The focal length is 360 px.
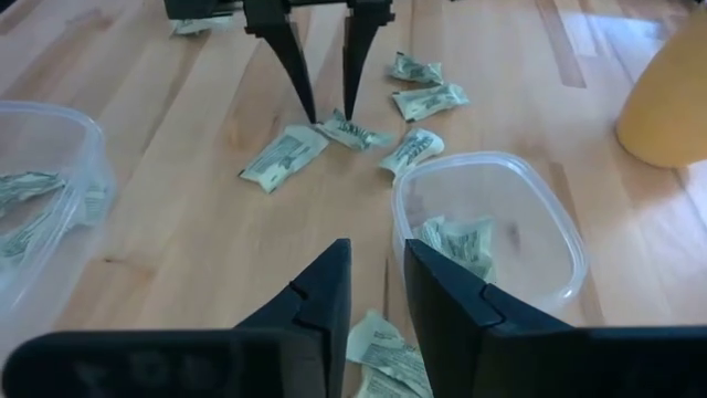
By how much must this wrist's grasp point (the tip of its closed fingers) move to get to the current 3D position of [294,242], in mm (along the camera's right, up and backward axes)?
(-45, -9, -113)

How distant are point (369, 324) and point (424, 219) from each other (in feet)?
0.26

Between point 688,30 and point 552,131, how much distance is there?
0.10 m

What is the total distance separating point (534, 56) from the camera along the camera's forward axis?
347 millimetres

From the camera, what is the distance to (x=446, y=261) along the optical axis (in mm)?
88

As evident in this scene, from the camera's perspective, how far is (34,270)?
0.19 m

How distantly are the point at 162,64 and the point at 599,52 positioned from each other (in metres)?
0.42

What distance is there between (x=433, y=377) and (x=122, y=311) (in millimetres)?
181

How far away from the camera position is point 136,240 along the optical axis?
215 mm

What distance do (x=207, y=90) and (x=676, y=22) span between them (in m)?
0.51

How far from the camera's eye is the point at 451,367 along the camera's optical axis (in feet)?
0.24

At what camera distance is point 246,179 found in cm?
24.4

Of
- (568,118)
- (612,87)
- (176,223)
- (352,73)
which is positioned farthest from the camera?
(612,87)

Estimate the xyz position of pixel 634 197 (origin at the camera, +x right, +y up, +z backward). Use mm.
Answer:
(209, 0, -261)

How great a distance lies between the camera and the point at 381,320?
195mm

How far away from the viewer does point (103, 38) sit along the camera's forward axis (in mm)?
315

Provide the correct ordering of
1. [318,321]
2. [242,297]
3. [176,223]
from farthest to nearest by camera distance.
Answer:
[176,223] → [242,297] → [318,321]

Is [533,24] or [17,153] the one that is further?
[533,24]

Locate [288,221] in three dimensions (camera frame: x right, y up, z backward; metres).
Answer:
(-0.039, -0.015, -0.230)

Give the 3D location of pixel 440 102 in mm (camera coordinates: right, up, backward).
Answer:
(73, 78, -293)

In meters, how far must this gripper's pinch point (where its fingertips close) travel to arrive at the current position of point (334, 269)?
0.03

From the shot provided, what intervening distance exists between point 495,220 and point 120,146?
0.26m

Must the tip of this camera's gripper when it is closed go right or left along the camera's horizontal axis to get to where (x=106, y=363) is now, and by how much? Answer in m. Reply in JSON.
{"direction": "left", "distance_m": 0.035}

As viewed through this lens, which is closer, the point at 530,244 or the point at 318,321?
the point at 318,321

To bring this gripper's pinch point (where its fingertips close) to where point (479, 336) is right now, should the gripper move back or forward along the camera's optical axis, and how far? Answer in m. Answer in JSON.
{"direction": "back", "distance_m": 0.050}

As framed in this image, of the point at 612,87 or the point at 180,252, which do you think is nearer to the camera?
the point at 180,252

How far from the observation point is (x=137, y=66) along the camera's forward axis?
298 millimetres
